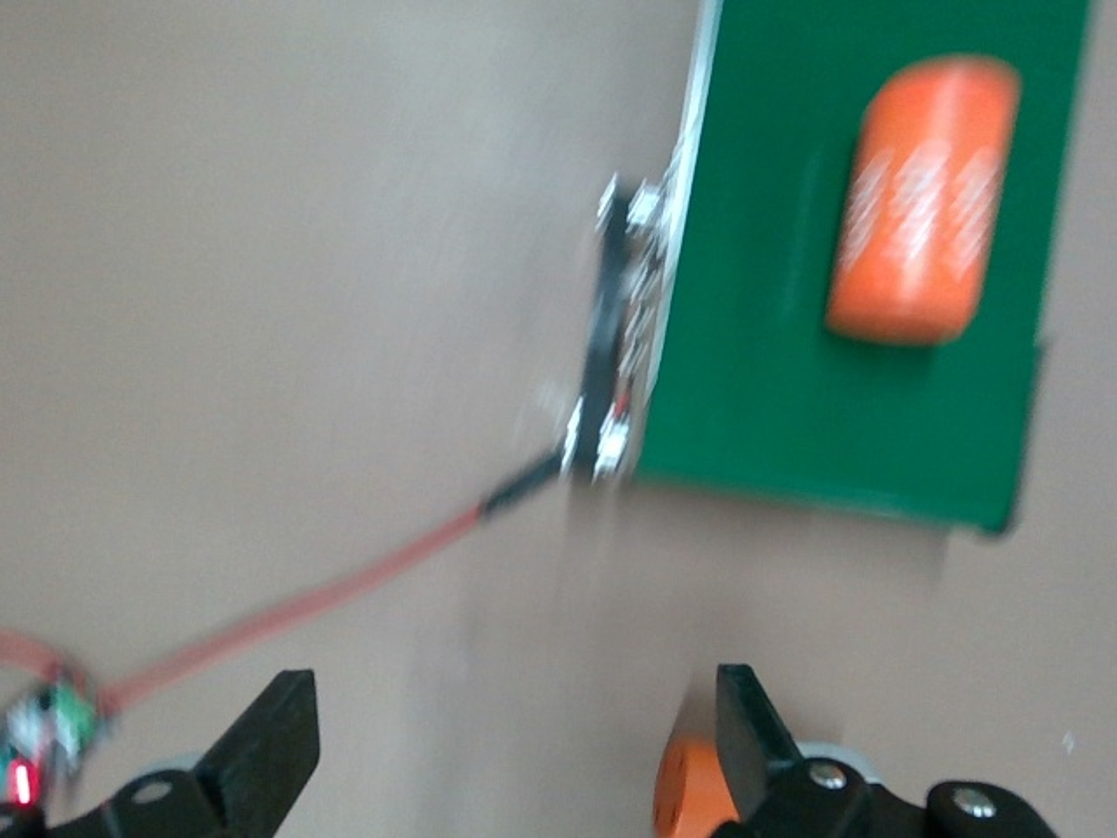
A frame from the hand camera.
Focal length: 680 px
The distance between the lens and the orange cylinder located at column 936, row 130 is 230 millimetres.
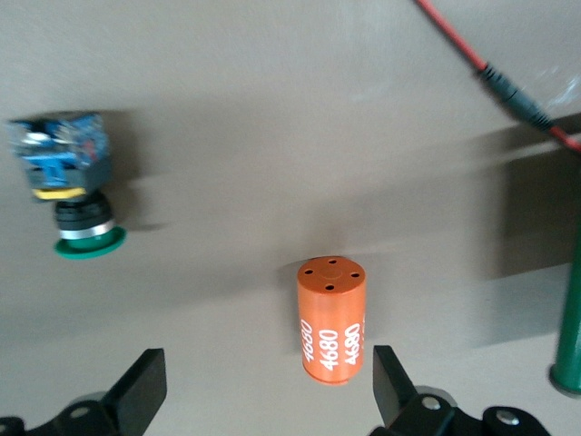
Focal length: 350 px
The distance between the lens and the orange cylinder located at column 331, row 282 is 227 millimetres.
